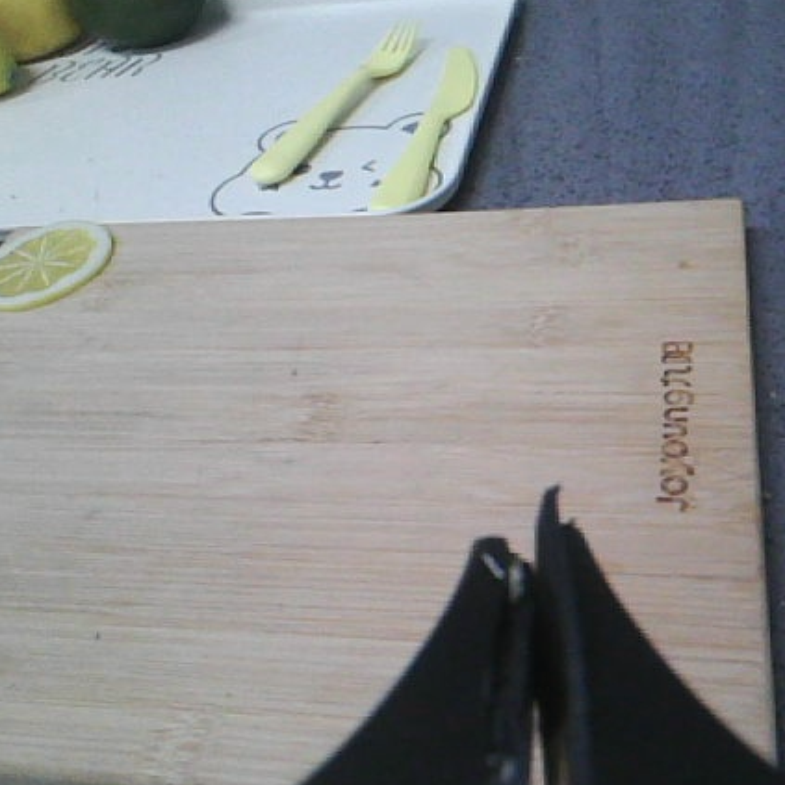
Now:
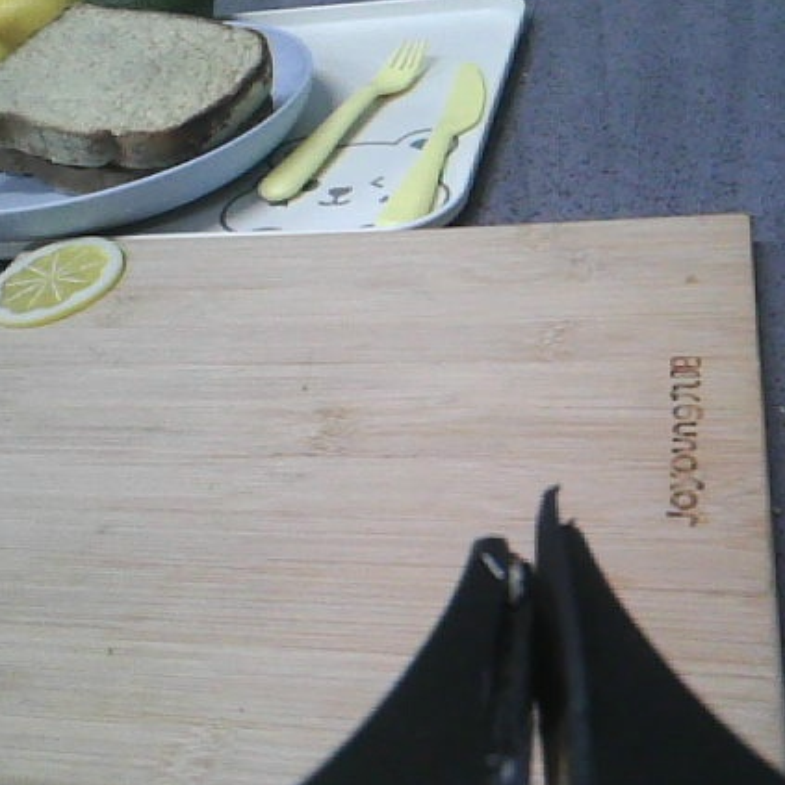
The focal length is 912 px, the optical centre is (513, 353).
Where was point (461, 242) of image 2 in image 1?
[452, 226]
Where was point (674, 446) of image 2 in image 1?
[665, 431]
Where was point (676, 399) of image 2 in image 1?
[667, 385]
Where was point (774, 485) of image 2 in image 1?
[765, 470]
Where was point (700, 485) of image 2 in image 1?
[690, 470]
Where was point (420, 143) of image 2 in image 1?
[412, 127]
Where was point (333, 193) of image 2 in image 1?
[324, 178]
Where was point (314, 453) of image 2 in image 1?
[303, 438]
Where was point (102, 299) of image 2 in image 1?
[90, 284]
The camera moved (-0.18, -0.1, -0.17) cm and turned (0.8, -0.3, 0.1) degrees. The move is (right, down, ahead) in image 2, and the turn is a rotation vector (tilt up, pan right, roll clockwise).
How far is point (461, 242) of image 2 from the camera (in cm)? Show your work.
Same point in image 1: (452, 226)
Lens distortion: small
Without the rotation = (452, 226) rotated by (-0.8, 0.3, -0.1) degrees = (457, 239)
Parallax in x = 457 - 461 = -4 px, too small to triangulate
Estimated depth ~ 37.9 cm
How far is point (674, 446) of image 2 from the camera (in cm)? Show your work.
Same point in image 1: (665, 431)
Lens distortion: small
Without the rotation = (665, 431) rotated by (-0.8, 0.3, -0.1) degrees = (670, 444)
Parallax in x = 670 - 674 = -4 px, too small to triangulate
Estimated depth ~ 28.1 cm
